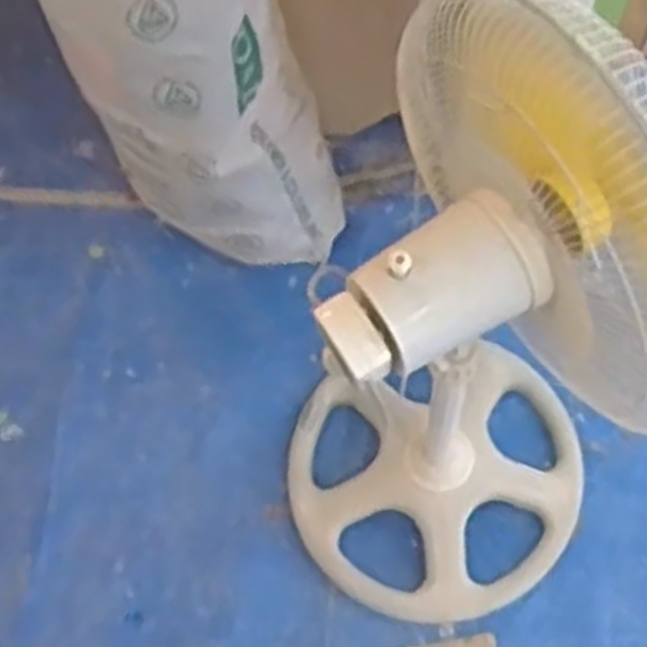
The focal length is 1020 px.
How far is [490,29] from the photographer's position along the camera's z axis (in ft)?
2.804

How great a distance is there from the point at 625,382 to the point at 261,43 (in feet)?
2.398

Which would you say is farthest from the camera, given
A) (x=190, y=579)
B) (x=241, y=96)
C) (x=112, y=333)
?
(x=112, y=333)

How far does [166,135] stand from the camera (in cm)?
133.3

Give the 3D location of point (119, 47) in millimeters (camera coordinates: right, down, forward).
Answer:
(-240, -327, 1234)

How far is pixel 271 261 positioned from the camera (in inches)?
63.80

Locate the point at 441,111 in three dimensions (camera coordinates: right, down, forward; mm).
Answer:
(106, -192, 913)

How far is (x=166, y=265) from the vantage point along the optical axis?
5.597 feet

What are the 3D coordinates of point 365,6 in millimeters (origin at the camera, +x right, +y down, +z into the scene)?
(68, -505, 1619)

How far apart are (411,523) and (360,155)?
641 mm

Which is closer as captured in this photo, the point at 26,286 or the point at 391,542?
the point at 391,542

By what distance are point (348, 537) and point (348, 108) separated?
2.382 feet

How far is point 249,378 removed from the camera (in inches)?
61.63

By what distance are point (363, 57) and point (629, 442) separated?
752 mm

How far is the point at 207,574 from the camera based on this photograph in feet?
4.760

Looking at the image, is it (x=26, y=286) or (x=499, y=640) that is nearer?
(x=499, y=640)

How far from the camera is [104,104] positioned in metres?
1.340

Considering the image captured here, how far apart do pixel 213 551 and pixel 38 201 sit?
68.0cm

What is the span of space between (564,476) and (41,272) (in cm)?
91.1

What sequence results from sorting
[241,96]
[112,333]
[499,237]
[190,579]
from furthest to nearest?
[112,333]
[190,579]
[241,96]
[499,237]

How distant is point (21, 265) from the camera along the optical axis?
1.737m

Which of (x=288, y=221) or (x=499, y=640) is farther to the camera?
(x=288, y=221)

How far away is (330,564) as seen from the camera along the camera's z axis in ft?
4.672
